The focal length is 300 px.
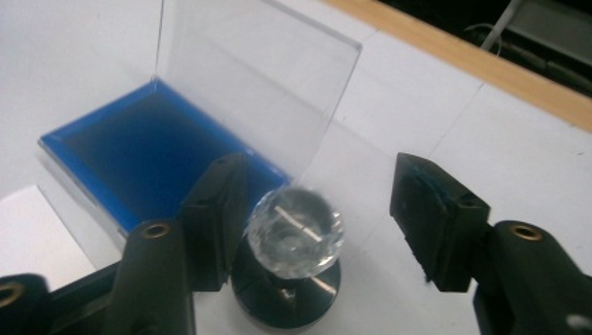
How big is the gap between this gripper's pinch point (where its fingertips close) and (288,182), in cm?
6.7

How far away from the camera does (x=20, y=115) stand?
21.1 cm

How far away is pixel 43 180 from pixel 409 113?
263mm

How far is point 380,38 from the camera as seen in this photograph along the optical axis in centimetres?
31.8

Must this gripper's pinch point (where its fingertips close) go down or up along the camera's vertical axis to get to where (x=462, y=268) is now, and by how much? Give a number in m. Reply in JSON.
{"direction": "down", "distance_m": 0.018}

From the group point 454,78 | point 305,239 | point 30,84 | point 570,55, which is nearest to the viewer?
point 305,239

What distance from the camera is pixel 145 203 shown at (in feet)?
0.54

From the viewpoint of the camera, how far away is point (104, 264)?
0.516ft

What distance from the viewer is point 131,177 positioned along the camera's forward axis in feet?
0.57

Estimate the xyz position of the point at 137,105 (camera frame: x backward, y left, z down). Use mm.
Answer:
(-207, 108, -43)

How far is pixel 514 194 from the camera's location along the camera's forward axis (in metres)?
0.21

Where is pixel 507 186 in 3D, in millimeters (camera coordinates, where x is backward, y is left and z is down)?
(-216, -153, 13)

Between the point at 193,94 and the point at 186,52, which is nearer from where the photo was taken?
the point at 186,52

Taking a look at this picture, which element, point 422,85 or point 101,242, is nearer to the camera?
point 101,242

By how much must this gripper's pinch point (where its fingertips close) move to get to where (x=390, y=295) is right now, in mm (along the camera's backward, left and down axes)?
(-50, -42, 60)

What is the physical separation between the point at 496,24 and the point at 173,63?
1.54 metres

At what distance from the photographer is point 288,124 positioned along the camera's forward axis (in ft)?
0.66

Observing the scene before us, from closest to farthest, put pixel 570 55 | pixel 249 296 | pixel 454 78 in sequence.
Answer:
1. pixel 249 296
2. pixel 454 78
3. pixel 570 55

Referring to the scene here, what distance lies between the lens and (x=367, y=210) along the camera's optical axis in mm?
192

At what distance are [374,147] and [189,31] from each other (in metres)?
0.15

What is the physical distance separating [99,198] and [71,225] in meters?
0.02

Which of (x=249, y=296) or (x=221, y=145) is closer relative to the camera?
(x=249, y=296)

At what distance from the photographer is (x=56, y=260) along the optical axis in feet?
0.51

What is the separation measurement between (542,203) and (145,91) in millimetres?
290

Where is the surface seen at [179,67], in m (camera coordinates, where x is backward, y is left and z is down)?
(-0.225, 0.086, -0.075)

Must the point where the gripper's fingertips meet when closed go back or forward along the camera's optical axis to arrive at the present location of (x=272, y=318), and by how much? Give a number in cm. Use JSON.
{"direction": "forward", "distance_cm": 2.1}

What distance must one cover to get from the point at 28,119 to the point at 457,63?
0.40 metres
